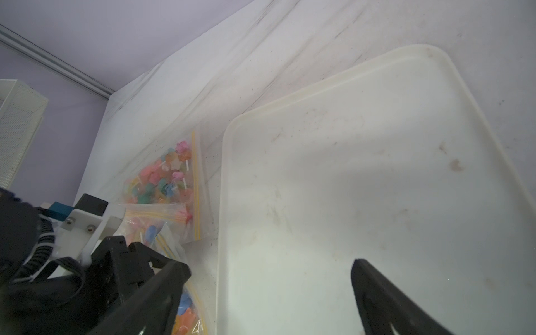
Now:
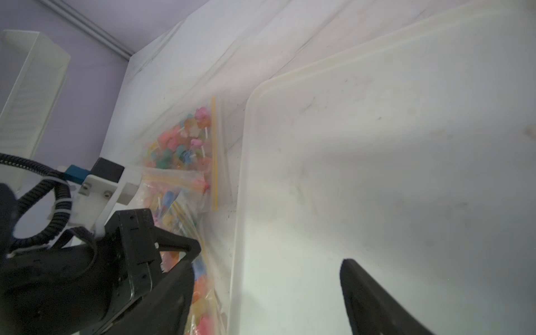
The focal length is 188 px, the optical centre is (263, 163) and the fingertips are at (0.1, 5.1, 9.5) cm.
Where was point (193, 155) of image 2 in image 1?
[174, 187]
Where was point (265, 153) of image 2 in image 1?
[243, 179]
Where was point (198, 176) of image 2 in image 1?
[180, 207]
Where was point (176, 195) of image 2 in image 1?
[159, 229]
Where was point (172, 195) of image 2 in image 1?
[154, 229]
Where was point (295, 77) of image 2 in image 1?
[265, 111]
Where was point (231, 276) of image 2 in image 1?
[216, 303]
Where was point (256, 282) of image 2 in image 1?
[241, 304]
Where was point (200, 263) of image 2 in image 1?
[186, 295]
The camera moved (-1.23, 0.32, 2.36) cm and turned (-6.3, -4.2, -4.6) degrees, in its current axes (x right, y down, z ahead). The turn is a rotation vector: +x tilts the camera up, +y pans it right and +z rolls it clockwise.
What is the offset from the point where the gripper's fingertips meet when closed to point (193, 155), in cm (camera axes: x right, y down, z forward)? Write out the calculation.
In image 1: (174, 187)
Lens distortion: small
Without the rotation = (174, 187) rotated by (6.3, 4.2, 4.6) degrees = (190, 159)
Disparity in y = 159 - 155 = 4 px, too small to triangulate
Depth by eye: about 30.2 cm
Right of the camera: about -11.4 cm
Down from the camera: about -1.3 cm
From the fingertips = (right, down, depth) - fingertips = (-11.4, -1.3, 30.2) - (0.1, 5.1, 9.5) = (-11.5, -6.4, 20.7) cm
Would closing now pinch that exact spot? no
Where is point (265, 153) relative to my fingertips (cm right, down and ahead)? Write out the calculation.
In image 1: (243, 179)
Lens distortion: small
Without the rotation = (243, 179) rotated by (6.3, 4.2, 4.6) degrees = (257, 157)
Disparity in x = 257 - 265 = -8 px, too small to triangulate
Depth by eye: about 24.3 cm
Right of the camera = (x - centre x) * depth / focal length = (265 - 263) * 24.3 / 188 = 0.3 cm
Down from the camera = (y - centre y) * depth / focal length = (153 - 163) * 24.3 / 188 = -1.3 cm
From the fingertips = (right, down, depth) - fingertips = (0.3, -1.3, 24.3) - (0.1, 5.1, 9.5) = (0.2, -6.4, 14.8) cm
Would closing now pinch that exact spot? no
